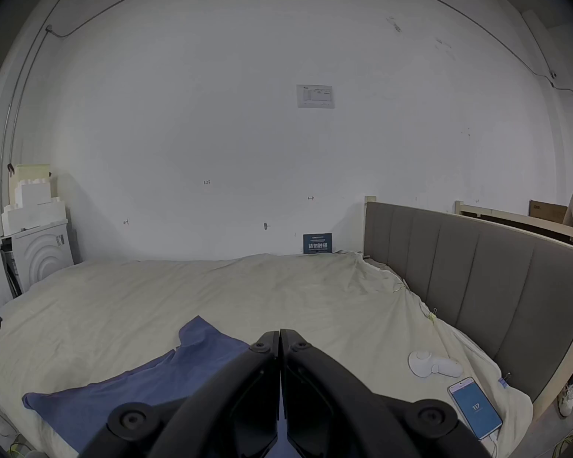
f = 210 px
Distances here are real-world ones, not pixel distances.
<question>How distant is pixel (143, 237) from pixel (193, 105)?</question>
<answer>35.3 inches</answer>
<question>the depth at pixel (193, 105)?</question>
<answer>42.0 inches</answer>
<question>How far back from the lens is pixel (415, 395)?</question>
<answer>10.4 inches</answer>
